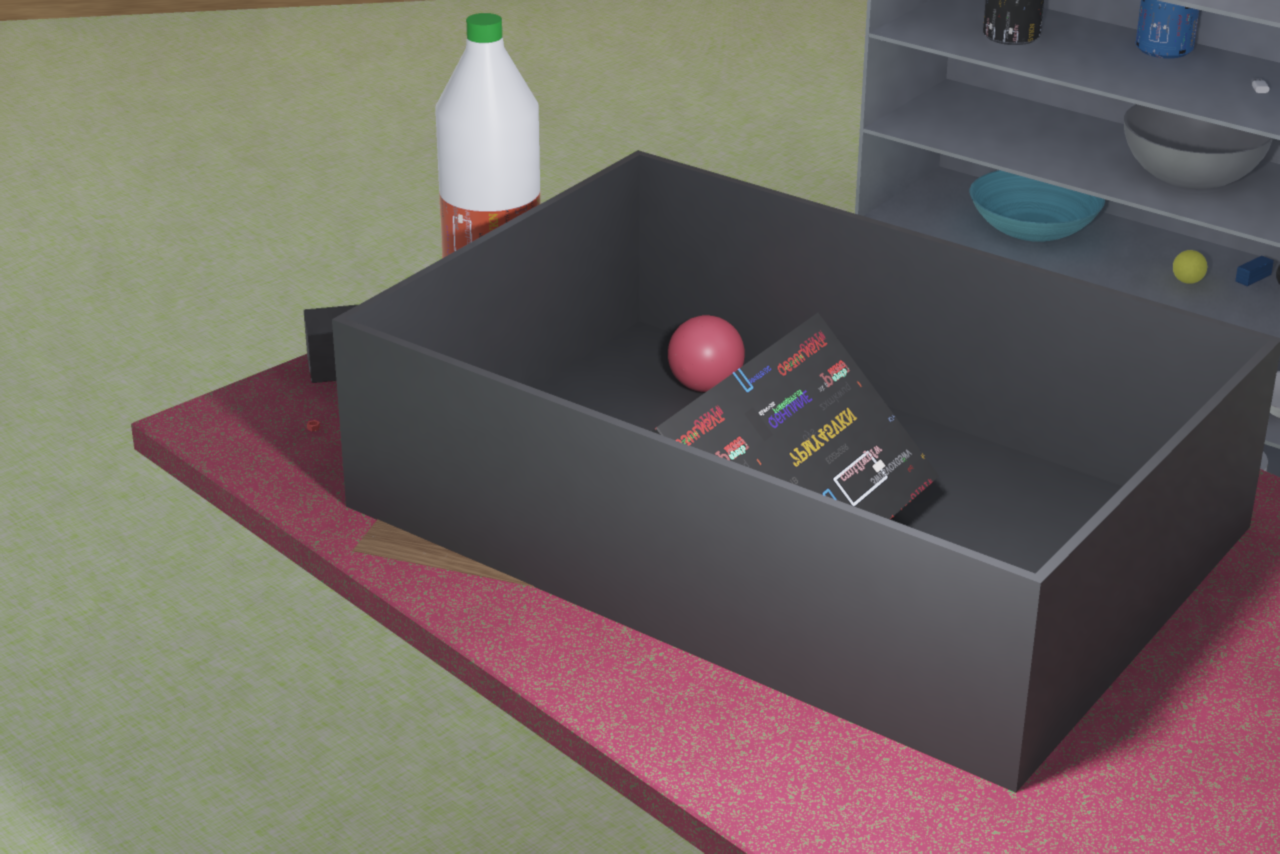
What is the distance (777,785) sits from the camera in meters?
1.48

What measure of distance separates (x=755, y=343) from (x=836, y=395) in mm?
280

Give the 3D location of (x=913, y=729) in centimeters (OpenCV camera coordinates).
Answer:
(18.6, 20.6, 150.4)

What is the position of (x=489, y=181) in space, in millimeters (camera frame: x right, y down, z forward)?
(-128, -209, 1874)

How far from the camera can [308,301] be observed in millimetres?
3388

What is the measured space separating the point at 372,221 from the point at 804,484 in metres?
2.11

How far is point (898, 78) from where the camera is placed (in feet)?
9.78

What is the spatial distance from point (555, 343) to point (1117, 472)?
19.55 inches

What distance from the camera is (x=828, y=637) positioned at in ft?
4.97

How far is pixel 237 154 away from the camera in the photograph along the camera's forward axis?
152.28 inches

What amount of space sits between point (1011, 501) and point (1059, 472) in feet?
0.21

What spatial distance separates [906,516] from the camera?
5.769ft

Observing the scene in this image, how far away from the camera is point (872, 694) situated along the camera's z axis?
1513mm

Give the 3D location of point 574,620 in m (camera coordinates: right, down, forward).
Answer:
(-0.049, 0.144, 1.640)

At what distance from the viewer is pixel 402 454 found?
5.589ft

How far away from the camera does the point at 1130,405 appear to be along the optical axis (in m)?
1.76

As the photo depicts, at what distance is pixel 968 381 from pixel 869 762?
17.87 inches

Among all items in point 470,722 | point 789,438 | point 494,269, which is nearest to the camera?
point 789,438

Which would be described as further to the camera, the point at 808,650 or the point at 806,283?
the point at 806,283

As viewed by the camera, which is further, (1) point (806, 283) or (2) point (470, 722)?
(2) point (470, 722)

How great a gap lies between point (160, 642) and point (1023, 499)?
1.24 m

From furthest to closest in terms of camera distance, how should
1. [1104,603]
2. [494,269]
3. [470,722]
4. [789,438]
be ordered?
[470,722]
[494,269]
[789,438]
[1104,603]

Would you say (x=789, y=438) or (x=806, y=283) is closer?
(x=789, y=438)
